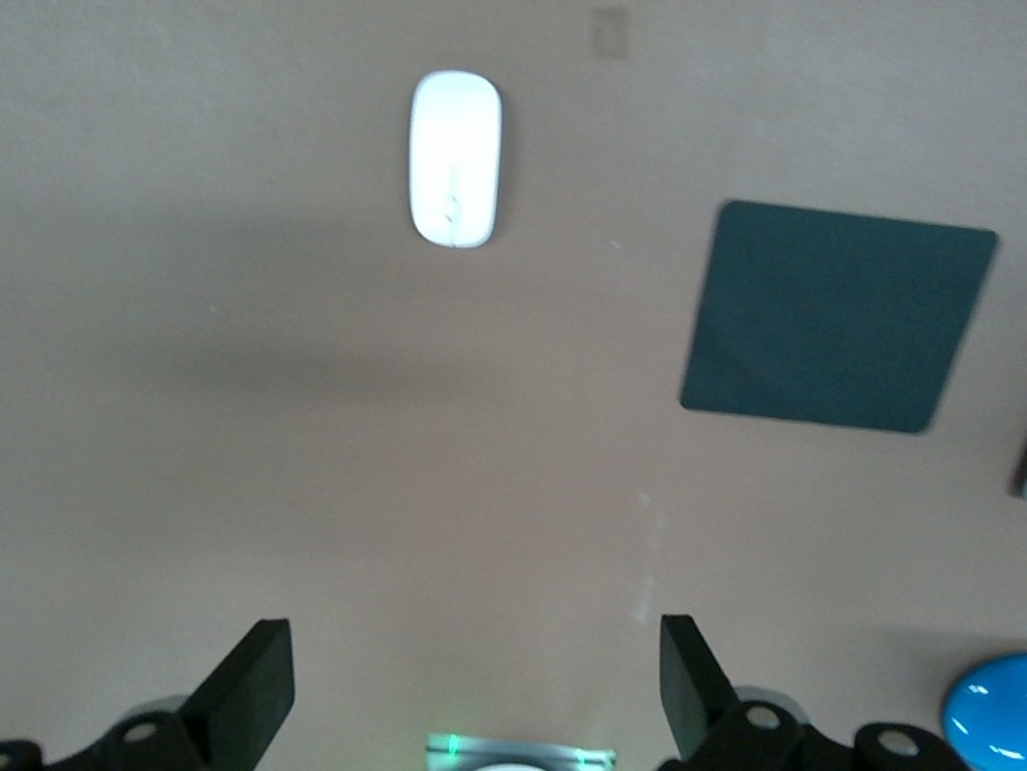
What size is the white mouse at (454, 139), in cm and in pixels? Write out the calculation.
Physical span: about 11.4 cm
Edge pixels: (450, 246), (458, 71)
Span in the image = sqrt((458 - 450)^2 + (246 - 71)^2) = 175 px
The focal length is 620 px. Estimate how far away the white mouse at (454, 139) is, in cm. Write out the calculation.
Distance from the camera = focal length * physical span / span in the image = 620 * 11.4 / 175 = 40.4 cm
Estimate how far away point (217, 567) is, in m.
0.563
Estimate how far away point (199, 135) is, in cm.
42.9
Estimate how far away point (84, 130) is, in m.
0.428
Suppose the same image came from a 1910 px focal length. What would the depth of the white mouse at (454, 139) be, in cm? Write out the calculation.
Distance from the camera = focal length * physical span / span in the image = 1910 * 11.4 / 175 = 124.4 cm
